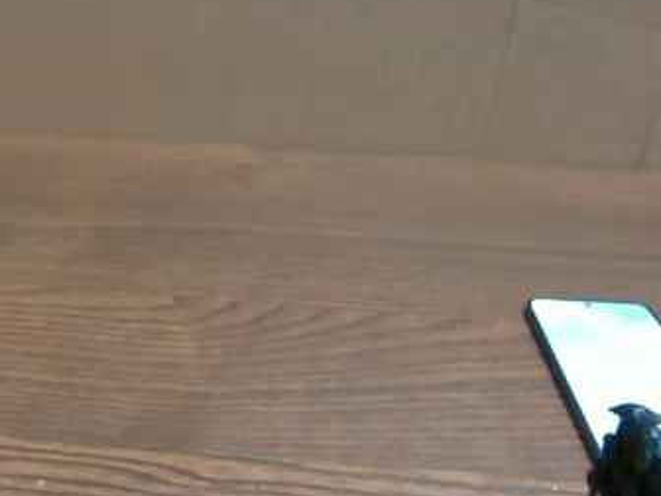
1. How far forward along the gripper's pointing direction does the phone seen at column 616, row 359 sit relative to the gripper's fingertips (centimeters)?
Around 21.7 centimeters forward.
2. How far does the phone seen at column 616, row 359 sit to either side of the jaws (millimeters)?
Roughly 203 millimeters to the right for the phone seen at column 616, row 359.
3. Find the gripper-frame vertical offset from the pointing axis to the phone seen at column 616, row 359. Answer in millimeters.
The up/down move of the end effector in its own frame that lines it up with the phone seen at column 616, row 359 is 148 millimeters down.
